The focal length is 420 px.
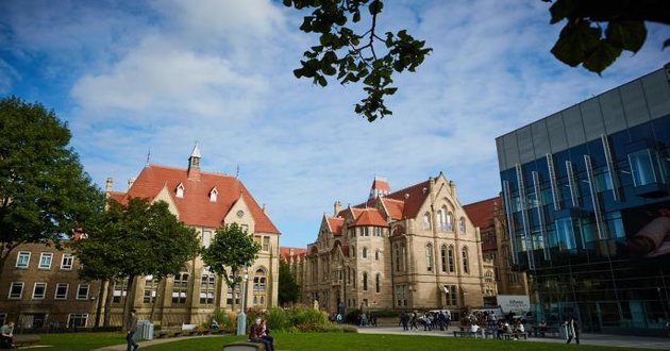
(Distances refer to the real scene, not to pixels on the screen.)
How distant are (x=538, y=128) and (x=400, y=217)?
2913cm

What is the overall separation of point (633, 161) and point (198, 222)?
4792 cm

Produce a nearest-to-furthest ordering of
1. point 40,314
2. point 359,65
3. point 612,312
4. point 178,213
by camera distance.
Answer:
point 359,65 → point 612,312 → point 40,314 → point 178,213

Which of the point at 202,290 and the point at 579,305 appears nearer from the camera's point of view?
the point at 579,305

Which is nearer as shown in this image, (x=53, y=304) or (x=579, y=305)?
(x=579, y=305)

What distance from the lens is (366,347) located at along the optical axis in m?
19.9

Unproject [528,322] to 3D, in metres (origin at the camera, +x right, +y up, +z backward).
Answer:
(19.40, -14.80, -42.69)

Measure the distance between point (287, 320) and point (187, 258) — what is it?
1380cm

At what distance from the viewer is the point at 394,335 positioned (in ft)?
93.8

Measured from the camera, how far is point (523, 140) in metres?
40.5

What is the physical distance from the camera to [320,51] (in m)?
5.25

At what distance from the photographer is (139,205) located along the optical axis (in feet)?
126

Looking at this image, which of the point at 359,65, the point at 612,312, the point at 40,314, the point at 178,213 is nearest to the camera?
the point at 359,65

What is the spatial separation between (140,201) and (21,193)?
12.3 metres

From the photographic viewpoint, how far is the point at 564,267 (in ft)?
117

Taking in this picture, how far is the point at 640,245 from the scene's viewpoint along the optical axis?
30016 mm

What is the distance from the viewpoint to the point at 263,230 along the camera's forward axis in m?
60.4

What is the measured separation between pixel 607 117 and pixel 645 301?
13797mm

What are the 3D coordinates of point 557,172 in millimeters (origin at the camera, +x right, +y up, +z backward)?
(19438, 232, -37062)

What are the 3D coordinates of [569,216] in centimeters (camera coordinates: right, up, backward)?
(1956, -342, -3544)

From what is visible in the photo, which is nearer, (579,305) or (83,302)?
(579,305)

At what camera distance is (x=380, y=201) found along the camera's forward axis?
218 ft

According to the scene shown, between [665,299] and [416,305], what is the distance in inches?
1244
